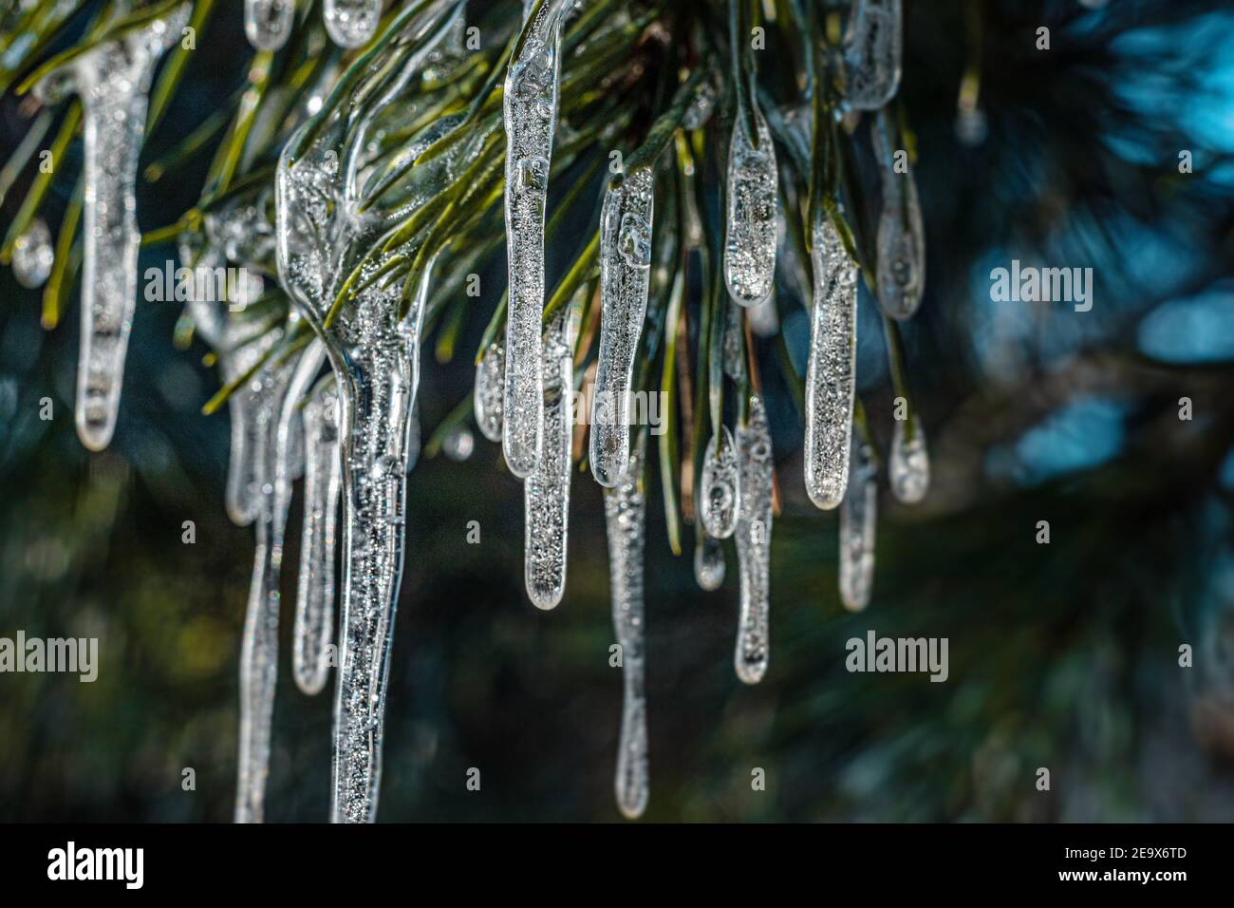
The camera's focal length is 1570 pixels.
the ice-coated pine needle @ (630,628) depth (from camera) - 23.0 cm
